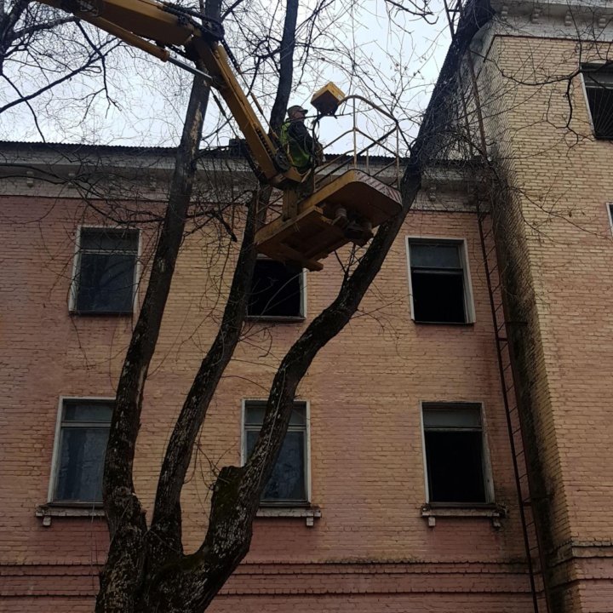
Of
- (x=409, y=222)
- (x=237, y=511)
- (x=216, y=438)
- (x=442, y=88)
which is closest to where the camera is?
(x=237, y=511)

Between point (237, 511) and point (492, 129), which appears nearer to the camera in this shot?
point (237, 511)

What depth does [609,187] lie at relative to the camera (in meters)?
11.9

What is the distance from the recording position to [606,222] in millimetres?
11727

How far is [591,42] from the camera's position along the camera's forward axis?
39.7ft

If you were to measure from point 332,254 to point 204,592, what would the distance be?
7.35m

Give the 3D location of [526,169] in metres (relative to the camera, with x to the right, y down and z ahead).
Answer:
(3.55, -2.21, 11.95)

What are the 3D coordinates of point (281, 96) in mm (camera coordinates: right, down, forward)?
(-287, -2397, 8453)

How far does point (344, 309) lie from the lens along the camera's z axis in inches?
285

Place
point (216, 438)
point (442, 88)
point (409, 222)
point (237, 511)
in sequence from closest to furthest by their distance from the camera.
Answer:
point (237, 511) < point (442, 88) < point (216, 438) < point (409, 222)

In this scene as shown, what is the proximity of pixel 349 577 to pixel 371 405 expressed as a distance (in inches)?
97.6

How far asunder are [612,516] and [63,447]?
763cm

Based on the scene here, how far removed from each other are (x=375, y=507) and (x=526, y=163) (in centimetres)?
597

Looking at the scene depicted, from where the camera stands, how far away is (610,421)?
10359 millimetres

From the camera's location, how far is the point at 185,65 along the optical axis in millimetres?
6930

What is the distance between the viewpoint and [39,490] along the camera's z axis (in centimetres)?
1021

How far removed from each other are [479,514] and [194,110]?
6.70 metres

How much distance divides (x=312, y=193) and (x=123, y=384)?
2.51 metres

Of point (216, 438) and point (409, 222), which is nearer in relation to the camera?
point (216, 438)

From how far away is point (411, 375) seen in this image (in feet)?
37.4

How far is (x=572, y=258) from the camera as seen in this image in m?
11.4

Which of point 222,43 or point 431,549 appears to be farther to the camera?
point 431,549

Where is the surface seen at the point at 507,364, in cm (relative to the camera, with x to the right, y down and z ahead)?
(314, 91, 1158)
